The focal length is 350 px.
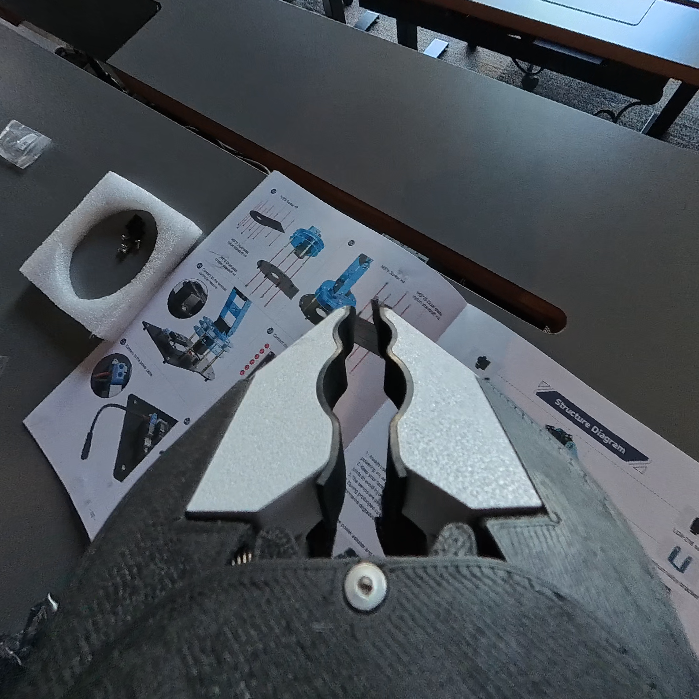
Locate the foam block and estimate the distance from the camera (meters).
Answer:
(85,297), 0.316 meters

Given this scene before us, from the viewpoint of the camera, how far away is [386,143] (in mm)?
297

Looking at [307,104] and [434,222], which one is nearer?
[434,222]

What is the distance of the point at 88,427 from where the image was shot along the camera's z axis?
279mm

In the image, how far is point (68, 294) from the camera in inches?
12.05

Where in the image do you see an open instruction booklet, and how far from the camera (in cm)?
[231, 283], 28.8 cm

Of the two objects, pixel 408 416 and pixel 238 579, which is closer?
pixel 238 579

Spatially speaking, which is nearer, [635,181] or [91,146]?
[635,181]

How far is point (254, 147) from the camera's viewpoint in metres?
0.33

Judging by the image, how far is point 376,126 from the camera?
0.998 feet

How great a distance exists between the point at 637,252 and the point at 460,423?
24.5 centimetres

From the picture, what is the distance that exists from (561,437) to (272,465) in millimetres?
202

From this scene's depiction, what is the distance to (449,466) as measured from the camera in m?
0.07

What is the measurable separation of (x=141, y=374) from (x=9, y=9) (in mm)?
556

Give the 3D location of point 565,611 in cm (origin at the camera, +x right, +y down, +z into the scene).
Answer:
(2.9, 3.5, 4.7)

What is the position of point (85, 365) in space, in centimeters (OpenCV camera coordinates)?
(-20.7, 1.2, 29.6)

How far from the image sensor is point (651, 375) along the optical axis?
0.21 meters

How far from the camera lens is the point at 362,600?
0.176 ft

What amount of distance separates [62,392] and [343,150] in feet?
0.99
